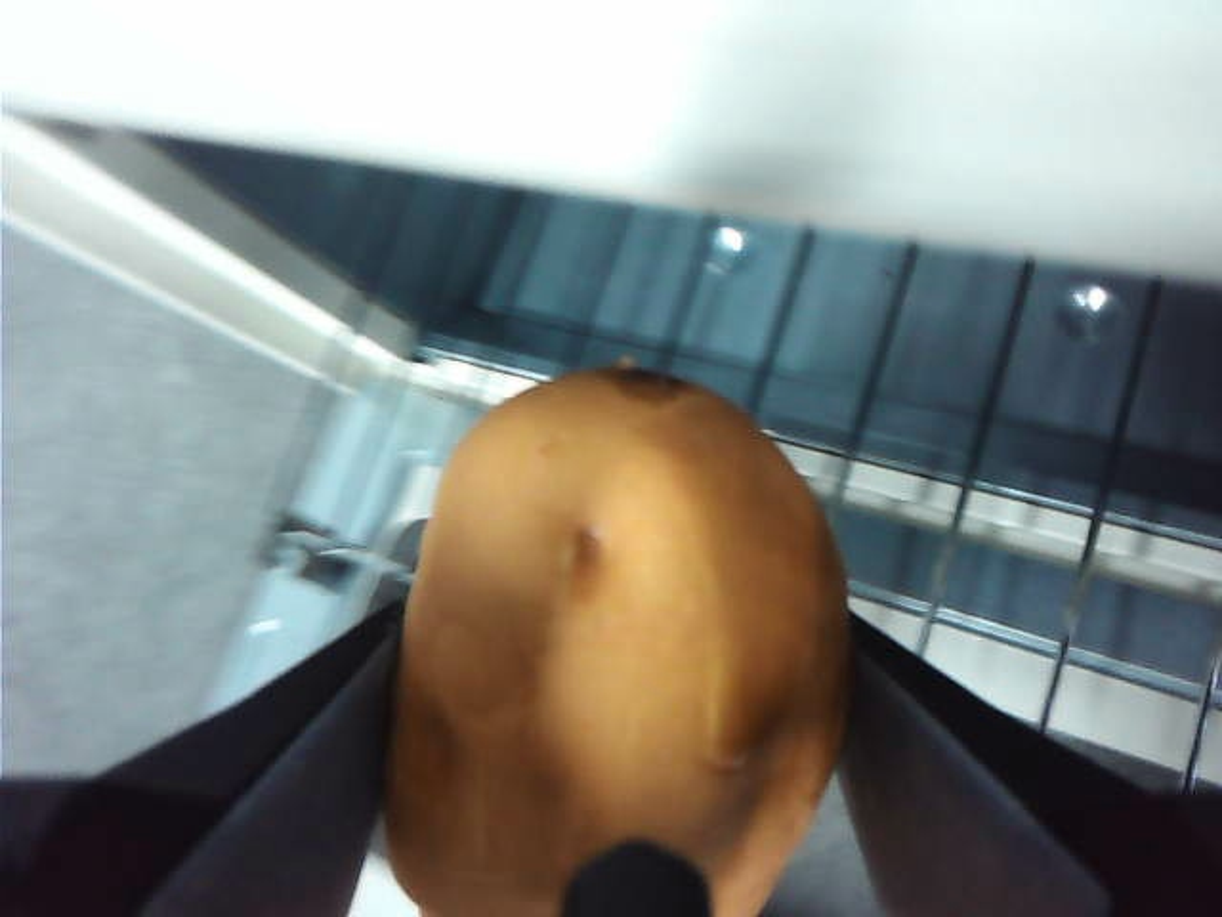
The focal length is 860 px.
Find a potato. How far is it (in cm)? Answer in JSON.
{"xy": [625, 660], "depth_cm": 8.5}
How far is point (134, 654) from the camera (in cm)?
32.7
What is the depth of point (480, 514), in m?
0.09
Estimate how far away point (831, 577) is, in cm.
10.4
